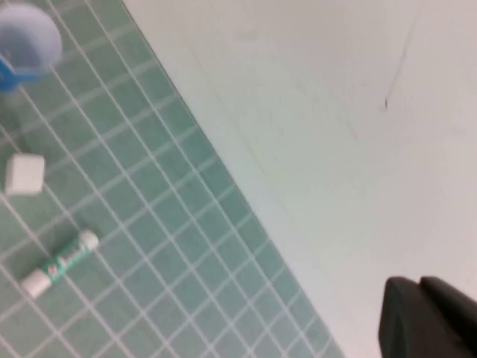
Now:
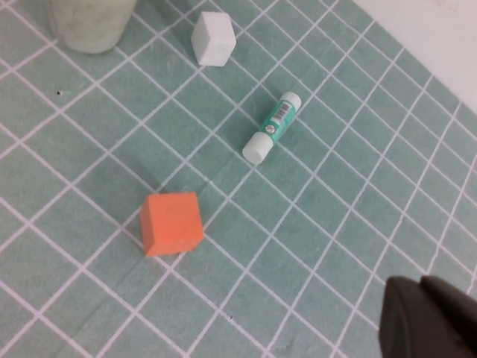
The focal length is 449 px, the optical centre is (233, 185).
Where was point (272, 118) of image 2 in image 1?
[59, 258]
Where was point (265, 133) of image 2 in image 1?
[45, 272]
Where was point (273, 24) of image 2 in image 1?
[106, 150]
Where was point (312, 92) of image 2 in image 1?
[122, 224]
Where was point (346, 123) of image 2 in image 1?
[145, 257]
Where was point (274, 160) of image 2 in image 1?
[54, 291]
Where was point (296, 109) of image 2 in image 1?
[90, 248]
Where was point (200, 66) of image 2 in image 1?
[7, 193]
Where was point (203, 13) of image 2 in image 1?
[16, 157]
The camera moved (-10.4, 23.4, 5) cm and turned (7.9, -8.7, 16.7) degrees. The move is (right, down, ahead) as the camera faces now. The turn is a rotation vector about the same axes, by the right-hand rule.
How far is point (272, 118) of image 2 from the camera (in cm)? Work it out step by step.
In image 1: (59, 258)
Lens distortion: small
Corrected for the turn = (59, 258) rotated by (-7.9, 8.7, -16.7) degrees = (164, 356)
Parallax in y = 356 - 118 = 238 px
Pixels from centre = 356 - 185 = 171 px
Depth = (focal length * move down - pixels from centre * move ahead) / parallax = (449 * 23.4 - 171 * 5) / 238 = (10506.6 - 855) / 238 = 9651.6 / 238 = 40.6 cm
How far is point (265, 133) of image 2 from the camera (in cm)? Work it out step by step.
In image 1: (45, 272)
Lens distortion: small
Corrected for the turn = (45, 272) rotated by (-7.9, 8.7, -16.7) degrees = (155, 373)
Parallax in y = 373 - 133 = 240 px
Pixels from centre = 373 - 185 = 188 px
Depth = (focal length * move down - pixels from centre * move ahead) / parallax = (449 * 23.4 - 188 * 5) / 240 = (10506.6 - 940) / 240 = 9566.6 / 240 = 39.9 cm
